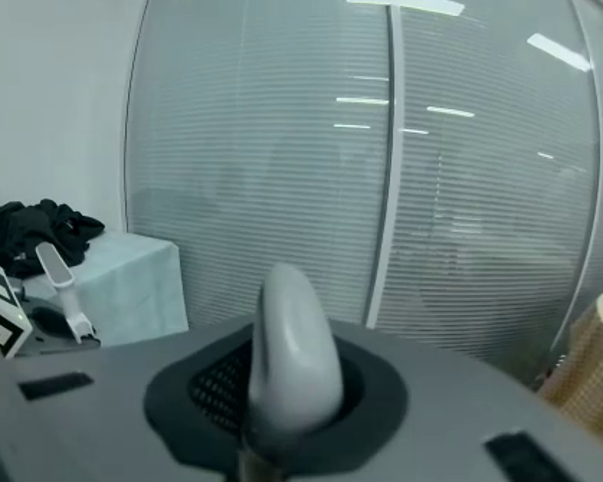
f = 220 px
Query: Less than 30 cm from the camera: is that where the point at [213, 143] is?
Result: No.
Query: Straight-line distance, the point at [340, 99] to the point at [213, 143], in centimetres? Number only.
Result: 47.0
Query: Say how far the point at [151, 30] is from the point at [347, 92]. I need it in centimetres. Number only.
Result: 94.1
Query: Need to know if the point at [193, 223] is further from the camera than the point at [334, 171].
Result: Yes.
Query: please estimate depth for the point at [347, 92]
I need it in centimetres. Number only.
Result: 59.2
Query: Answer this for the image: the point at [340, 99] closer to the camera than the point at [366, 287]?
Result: Yes.
